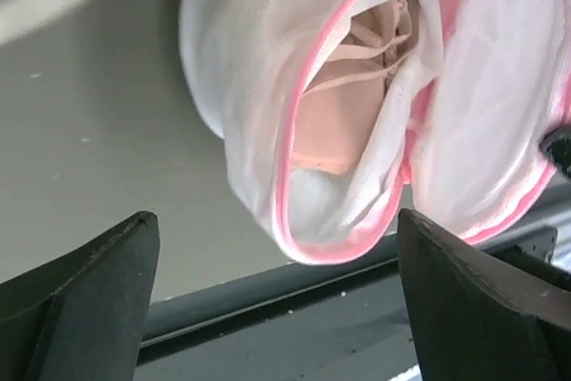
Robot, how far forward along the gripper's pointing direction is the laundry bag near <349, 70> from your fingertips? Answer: 5 in.
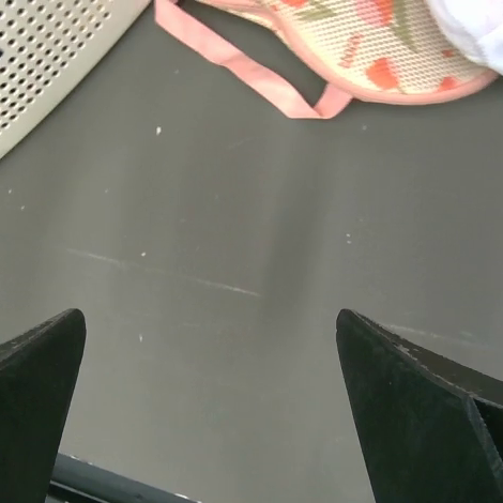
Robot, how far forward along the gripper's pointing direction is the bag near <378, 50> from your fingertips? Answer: 8 in.
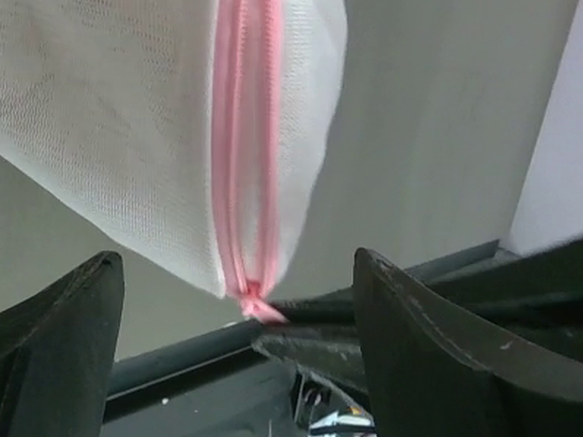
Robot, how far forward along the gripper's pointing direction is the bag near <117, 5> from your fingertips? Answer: 2 in.
